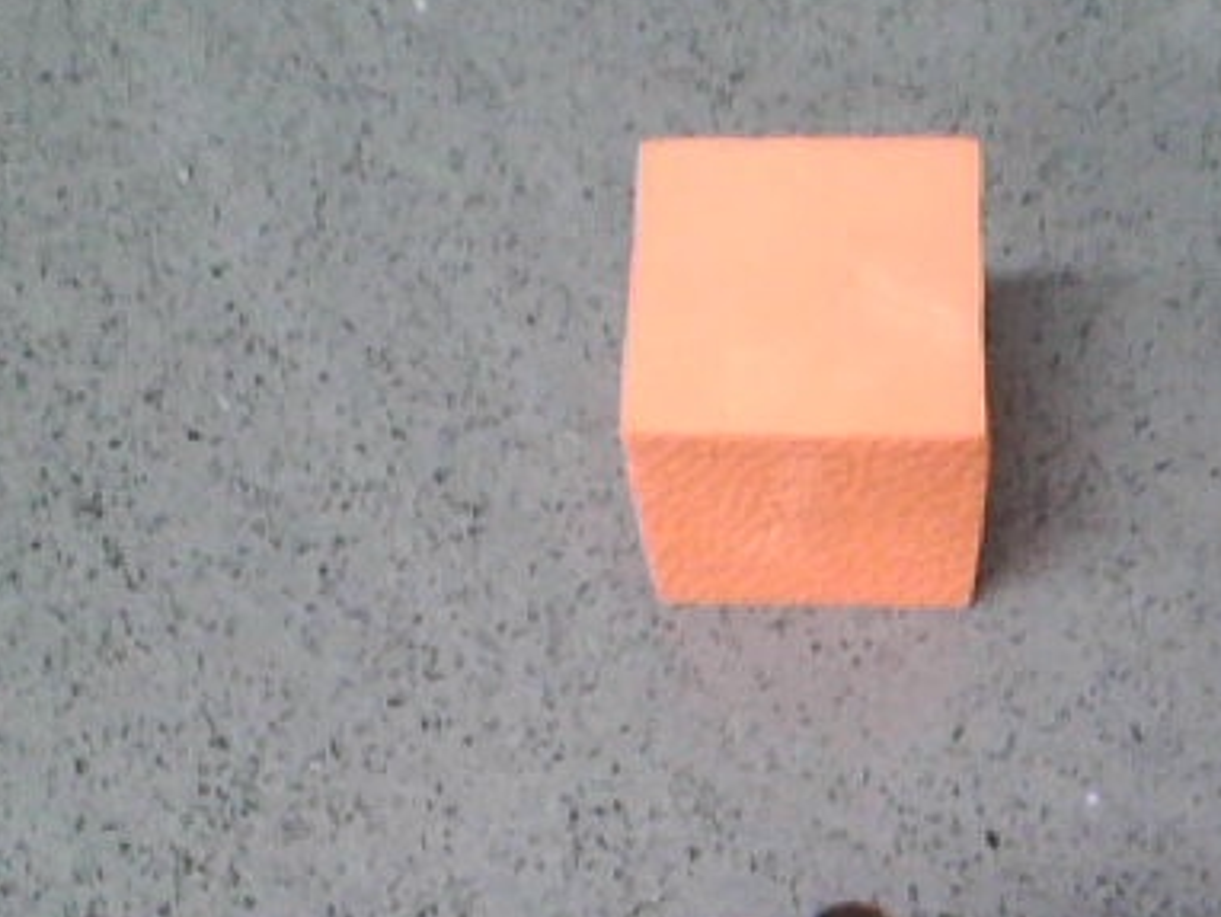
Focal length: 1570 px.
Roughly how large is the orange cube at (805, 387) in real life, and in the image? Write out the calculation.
Real size ≈ 8.2 cm
Opposite edges: (805, 138), (805, 602)
Apparent size = 602 − 138 = 464 px
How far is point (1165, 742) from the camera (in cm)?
28.0
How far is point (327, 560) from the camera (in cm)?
30.4
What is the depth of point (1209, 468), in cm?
30.7
